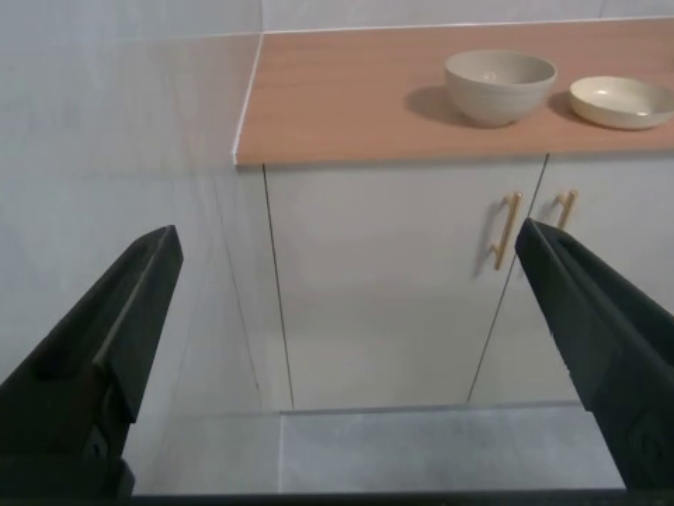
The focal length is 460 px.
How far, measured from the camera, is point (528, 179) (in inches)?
25.41

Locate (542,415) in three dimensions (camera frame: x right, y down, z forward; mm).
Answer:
(495, 392, 1112)

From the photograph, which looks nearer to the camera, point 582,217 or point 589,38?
point 582,217

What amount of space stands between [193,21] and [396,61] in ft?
1.589

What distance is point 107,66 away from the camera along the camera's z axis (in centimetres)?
23.3

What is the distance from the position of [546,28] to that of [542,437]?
914mm

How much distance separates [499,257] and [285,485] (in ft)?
2.230

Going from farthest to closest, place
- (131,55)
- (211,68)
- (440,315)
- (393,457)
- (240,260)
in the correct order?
1. (393,457)
2. (440,315)
3. (240,260)
4. (211,68)
5. (131,55)

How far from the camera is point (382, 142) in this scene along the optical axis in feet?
1.974

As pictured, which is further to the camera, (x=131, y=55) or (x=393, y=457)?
(x=393, y=457)

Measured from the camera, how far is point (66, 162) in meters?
0.195

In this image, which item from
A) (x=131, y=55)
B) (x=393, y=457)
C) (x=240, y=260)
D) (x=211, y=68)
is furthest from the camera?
(x=393, y=457)

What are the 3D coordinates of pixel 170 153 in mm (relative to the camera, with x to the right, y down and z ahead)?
(-122, -72, 328)

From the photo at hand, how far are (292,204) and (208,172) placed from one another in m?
0.207

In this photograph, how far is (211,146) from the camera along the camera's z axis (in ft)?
1.486

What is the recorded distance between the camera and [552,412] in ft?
3.662

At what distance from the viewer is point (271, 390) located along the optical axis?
0.915 metres

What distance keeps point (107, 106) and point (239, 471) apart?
0.489 m

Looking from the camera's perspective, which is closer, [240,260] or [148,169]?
[148,169]

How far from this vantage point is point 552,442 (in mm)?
1066

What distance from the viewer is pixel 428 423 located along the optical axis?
1.106 metres

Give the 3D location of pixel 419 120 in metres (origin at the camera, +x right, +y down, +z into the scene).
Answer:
(0.113, -0.184, 0.640)

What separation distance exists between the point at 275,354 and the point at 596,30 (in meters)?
0.950
